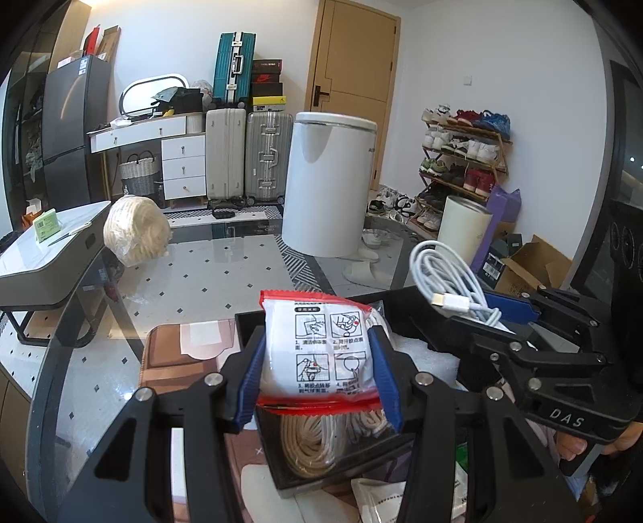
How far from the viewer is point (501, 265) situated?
1124 mm

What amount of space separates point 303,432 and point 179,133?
188.6 cm

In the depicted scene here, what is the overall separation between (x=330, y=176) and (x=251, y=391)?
0.313 meters

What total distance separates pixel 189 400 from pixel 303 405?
5.2 cm

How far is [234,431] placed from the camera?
0.208 feet

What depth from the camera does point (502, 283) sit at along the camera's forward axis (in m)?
1.119

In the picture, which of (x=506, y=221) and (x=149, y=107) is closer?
(x=506, y=221)

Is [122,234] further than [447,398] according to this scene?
Yes

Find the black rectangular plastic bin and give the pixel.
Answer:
(410, 439)

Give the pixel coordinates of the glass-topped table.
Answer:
[201,282]

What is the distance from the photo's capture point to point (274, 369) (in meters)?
0.096

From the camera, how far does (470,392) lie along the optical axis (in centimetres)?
6.8

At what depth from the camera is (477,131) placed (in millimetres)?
1148

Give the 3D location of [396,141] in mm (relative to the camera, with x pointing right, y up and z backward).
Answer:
(783, 1302, -2227)

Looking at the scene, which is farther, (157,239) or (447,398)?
(157,239)

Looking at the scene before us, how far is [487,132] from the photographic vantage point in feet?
3.489

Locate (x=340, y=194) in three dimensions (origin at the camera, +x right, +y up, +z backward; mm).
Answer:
(30, 109, -355)

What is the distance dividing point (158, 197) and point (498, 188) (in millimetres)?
2350

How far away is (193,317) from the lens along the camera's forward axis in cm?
24.7
